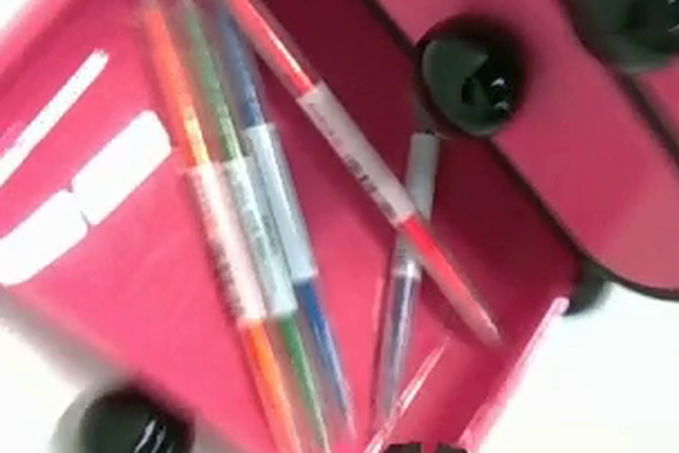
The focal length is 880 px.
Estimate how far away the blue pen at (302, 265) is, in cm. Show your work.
Real size ~ 13.7 cm
Edges: (220, 4), (353, 425)
Size in the image = sqrt((353 - 220)**2 + (425 - 4)**2) = 442 px
Distance from the camera = focal length * real size / size in the image = 880 * 13.7 / 442 = 27.3 cm
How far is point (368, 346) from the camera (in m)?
0.294
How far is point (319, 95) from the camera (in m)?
0.278
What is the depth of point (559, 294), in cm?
29.9
